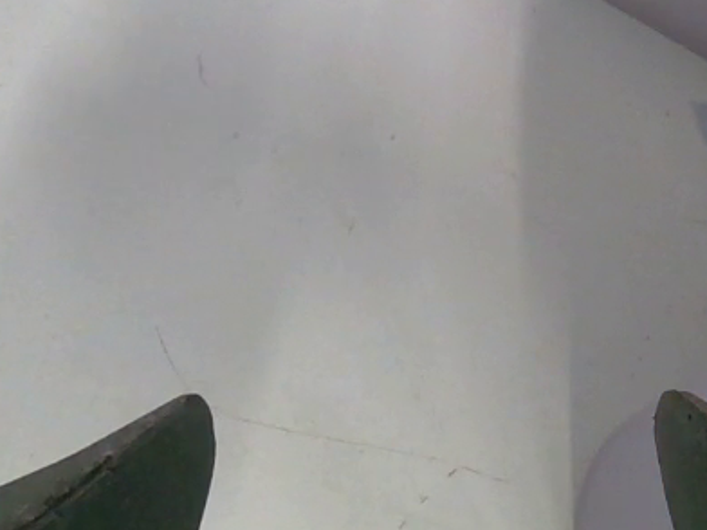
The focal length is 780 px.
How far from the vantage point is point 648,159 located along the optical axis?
0.498 m

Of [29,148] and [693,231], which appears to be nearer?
[29,148]

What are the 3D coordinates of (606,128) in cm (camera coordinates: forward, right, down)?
(49.6, 16.5, -8.9)

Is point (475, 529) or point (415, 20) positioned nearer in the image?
point (475, 529)

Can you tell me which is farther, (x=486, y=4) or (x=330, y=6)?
(x=486, y=4)

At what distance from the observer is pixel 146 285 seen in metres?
0.326

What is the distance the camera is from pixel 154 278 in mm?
328

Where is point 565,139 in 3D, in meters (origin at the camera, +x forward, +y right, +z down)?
(0.474, 0.132, -0.077)

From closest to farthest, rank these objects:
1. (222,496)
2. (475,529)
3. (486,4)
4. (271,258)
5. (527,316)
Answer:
(222,496) → (475,529) → (271,258) → (527,316) → (486,4)

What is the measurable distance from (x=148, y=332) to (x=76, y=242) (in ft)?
0.155

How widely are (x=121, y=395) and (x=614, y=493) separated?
230mm

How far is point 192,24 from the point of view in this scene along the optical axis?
40.5 centimetres

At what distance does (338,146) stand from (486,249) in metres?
0.093

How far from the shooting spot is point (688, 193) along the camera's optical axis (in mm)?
497

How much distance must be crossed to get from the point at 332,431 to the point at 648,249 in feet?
0.795

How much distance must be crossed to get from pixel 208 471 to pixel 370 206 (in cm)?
25.1

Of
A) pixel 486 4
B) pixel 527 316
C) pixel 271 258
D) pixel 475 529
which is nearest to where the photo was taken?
pixel 475 529

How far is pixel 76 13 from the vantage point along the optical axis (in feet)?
1.254

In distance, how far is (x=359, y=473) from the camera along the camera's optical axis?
31.8 centimetres

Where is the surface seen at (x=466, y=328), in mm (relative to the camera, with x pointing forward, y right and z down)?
(375, 56, 31)

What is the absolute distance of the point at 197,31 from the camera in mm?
404

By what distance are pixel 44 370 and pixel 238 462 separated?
7.8 centimetres

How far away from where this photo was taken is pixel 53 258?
0.317m
